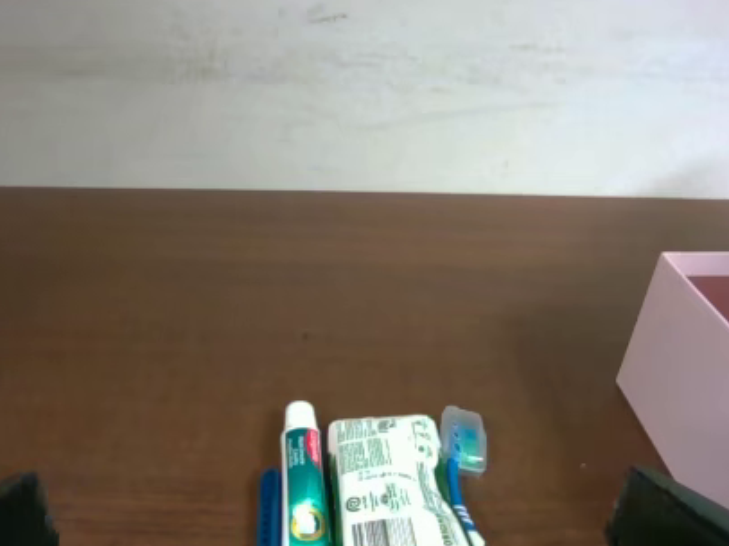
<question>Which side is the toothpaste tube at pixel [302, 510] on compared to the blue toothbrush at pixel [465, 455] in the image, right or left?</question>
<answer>Left</answer>
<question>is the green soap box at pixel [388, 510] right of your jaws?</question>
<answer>Yes</answer>
